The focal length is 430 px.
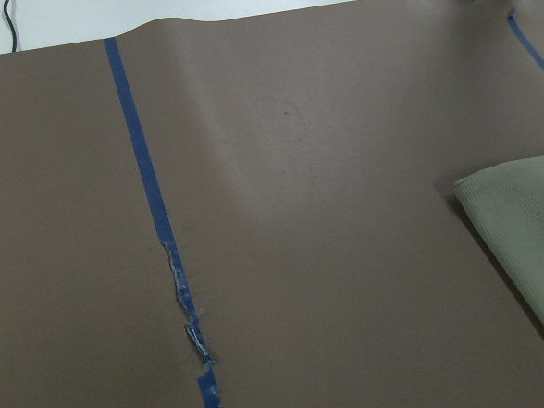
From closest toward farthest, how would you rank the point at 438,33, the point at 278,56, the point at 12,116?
the point at 12,116 → the point at 278,56 → the point at 438,33

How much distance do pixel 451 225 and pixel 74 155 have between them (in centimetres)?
28.7

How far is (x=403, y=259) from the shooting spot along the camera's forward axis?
31.1 cm

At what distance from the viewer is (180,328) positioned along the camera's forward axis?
0.270 meters

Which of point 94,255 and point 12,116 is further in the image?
point 12,116

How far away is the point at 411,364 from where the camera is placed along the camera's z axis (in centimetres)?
27.7

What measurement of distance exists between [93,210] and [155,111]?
9.5cm

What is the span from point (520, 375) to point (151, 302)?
24.5cm

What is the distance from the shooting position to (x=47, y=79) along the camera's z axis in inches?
13.45

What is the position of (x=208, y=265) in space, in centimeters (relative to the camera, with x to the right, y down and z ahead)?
(-4.3, 4.1, 29.0)

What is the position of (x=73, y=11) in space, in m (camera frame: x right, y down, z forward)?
(-0.243, -0.236, 0.521)

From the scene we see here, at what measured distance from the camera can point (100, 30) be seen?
1.685 ft

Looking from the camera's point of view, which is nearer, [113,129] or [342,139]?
[113,129]

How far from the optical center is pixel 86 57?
1.170 ft

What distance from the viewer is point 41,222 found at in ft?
0.946

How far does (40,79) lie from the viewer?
1.118ft

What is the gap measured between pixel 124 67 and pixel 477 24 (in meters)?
0.353

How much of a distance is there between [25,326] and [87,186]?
0.099 m

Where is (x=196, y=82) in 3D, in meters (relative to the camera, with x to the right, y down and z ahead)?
(-0.063, -0.102, 0.360)

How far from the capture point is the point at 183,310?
10.82 inches

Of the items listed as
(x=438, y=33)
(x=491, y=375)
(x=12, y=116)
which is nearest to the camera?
(x=491, y=375)

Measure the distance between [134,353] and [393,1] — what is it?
407mm

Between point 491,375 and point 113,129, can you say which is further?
point 113,129
